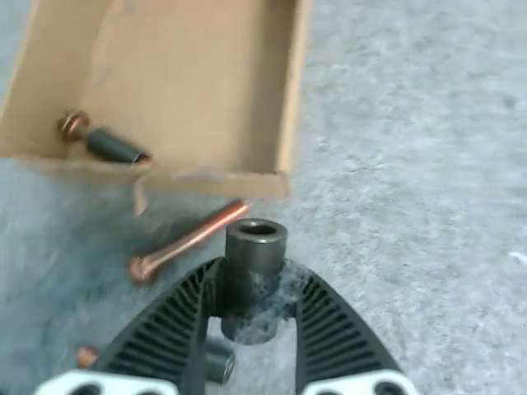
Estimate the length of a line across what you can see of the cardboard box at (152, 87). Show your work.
Actual size ~ 15.3 cm
Edges: (14, 75), (297, 101)
Size in pixels = sqrt((297 - 14)**2 + (101 - 75)**2) = 284 px
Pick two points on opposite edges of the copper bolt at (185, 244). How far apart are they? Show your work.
Actual size ~ 7.4 cm
Edges: (131, 275), (248, 210)
Size in pixels = sqrt((248 - 131)**2 + (275 - 210)**2) = 134 px
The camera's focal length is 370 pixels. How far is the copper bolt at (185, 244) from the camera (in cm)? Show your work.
Distance = focal length * actual size / size in pixels = 370 * 7.4 / 134 = 20.4 cm
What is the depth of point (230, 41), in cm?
25.0
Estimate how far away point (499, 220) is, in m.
0.206
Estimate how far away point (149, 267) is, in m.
0.206
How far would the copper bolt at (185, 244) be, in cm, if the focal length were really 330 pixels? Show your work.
Distance = focal length * actual size / size in pixels = 330 * 7.4 / 134 = 18.2 cm
